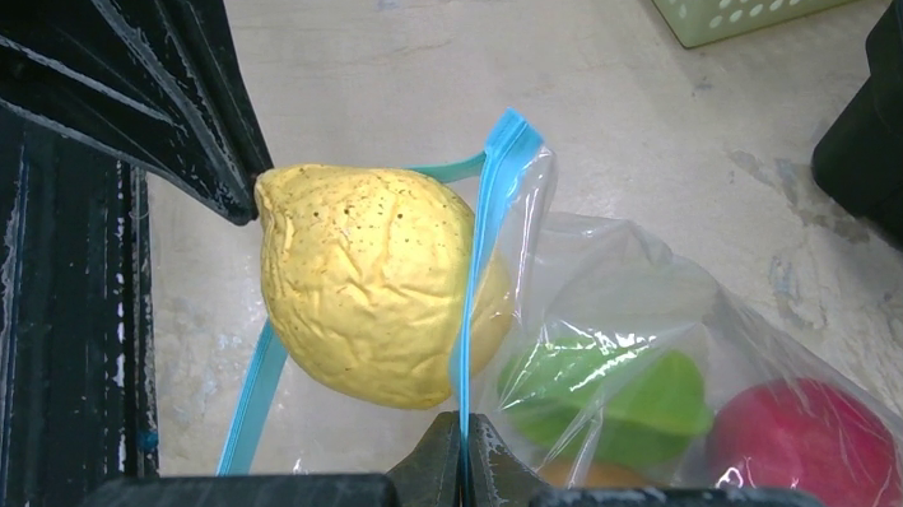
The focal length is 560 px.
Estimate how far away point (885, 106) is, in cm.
24.6
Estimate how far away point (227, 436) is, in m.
0.29
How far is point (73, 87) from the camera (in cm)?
16.2
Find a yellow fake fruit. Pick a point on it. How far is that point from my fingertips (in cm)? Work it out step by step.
Where the fingertips would meet: pixel (464, 420), depth ≈ 14.6 cm
Yellow fake fruit: pixel (367, 226), depth ≈ 14.5 cm
Forward = object depth - fingertip depth = 14.5 - 14.6 = -0.1 cm
Right of the fingertips ≈ -2.5 cm
Down from the fingertips ≈ -5.1 cm
Total distance = √(forward² + right² + down²) = √((-0.1)² + (-2.5)² + (-5.1)²) = 5.7 cm
